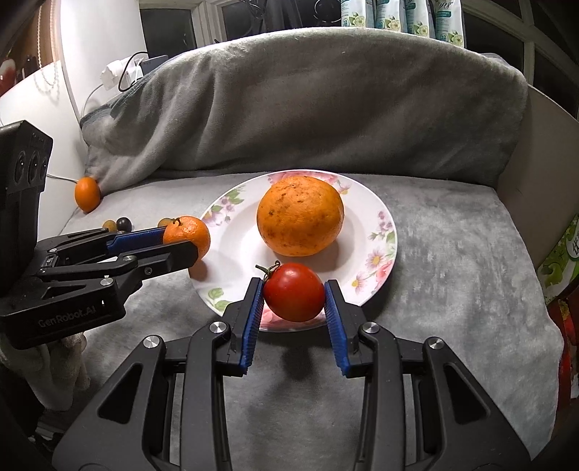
Question: The spot at pixel x=375, y=315 and the spot at pixel x=253, y=206: which is further from the camera? Format: JSON
Answer: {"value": "spot at pixel x=253, y=206"}

Question: Give me the range from the camera to the spot at pixel x=426, y=347. Measure in inches. Format: JSON
Answer: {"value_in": 2.4}

Question: The spot at pixel x=173, y=159 vs the spot at pixel x=245, y=264: how much deeper into the scene is the first (inches)? Format: JSON
Answer: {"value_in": 5.0}

Question: Where along the depth axis is the spot at pixel x=326, y=207, counting from the camera (inches)? Format: JSON
Answer: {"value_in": 6.2}

Question: How far away from the viewer does the spot at pixel x=441, y=223 sit (inches)? Format: JSON
Answer: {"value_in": 7.9}

Question: Estimate, in the real 3D scene, the distance from the spot at pixel x=245, y=264 to the spot at pixel x=326, y=207. Measure in inches. Format: JSON
Answer: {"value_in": 3.5}

